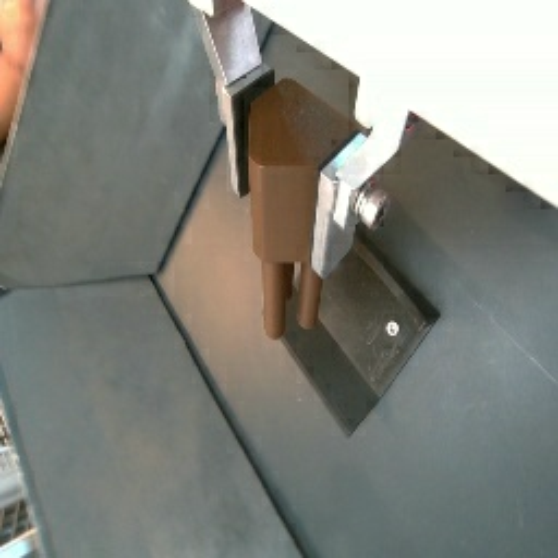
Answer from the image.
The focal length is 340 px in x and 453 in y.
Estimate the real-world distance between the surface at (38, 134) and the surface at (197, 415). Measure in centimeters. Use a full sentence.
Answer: The Euclidean distance from the surface at (38, 134) to the surface at (197, 415) measures 31.8 cm.
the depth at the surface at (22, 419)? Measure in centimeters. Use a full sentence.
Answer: The surface at (22, 419) lies at roughly 40.0 cm from the camera.
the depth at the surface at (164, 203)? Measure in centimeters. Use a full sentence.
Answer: The range from the camera to the surface at (164, 203) is 44.2 cm.
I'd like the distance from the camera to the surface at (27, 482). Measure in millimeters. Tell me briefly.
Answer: The surface at (27, 482) is at a depth of 374 mm.
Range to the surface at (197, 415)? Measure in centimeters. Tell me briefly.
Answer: The depth of the surface at (197, 415) is 40.1 cm.
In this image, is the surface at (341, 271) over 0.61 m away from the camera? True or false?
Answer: false
